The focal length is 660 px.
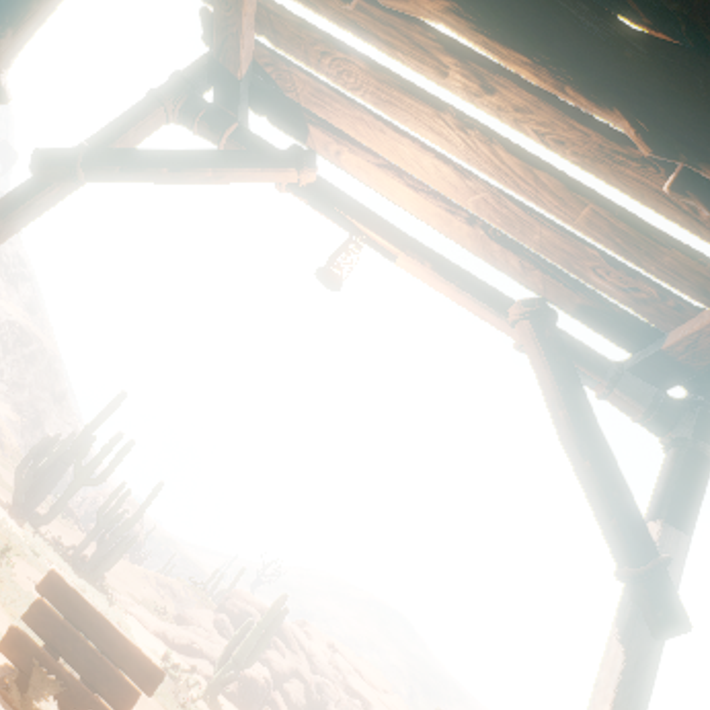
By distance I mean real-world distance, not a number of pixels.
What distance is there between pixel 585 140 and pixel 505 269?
1423mm

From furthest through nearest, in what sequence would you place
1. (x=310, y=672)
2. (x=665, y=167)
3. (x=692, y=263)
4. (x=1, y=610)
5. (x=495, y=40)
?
(x=310, y=672) > (x=1, y=610) > (x=692, y=263) > (x=665, y=167) > (x=495, y=40)

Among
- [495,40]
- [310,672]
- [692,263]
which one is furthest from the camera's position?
[310,672]

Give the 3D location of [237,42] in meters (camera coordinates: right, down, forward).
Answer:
(-0.86, -2.29, 4.48)

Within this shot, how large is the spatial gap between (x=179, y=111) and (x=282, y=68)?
1072 millimetres

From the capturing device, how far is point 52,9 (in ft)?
10.4

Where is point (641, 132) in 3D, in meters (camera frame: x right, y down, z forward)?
(1.18, -0.96, 2.90)

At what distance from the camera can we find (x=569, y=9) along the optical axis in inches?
109

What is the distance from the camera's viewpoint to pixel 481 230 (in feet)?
16.2

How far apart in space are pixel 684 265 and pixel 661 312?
0.50 m

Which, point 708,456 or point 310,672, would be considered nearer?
point 708,456

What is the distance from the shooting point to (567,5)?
2.76m

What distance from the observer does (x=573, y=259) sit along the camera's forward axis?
467 cm

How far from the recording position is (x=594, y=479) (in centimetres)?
456

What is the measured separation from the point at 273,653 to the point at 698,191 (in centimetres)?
3165

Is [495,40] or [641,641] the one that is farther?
[641,641]

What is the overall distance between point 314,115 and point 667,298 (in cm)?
275

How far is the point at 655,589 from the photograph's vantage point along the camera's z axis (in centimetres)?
437

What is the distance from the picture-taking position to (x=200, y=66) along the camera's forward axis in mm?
5335

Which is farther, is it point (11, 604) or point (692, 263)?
point (11, 604)

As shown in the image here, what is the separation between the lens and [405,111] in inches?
172

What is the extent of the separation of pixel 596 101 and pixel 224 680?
1935 cm

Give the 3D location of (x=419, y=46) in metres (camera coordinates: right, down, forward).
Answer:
(0.37, -1.87, 3.87)
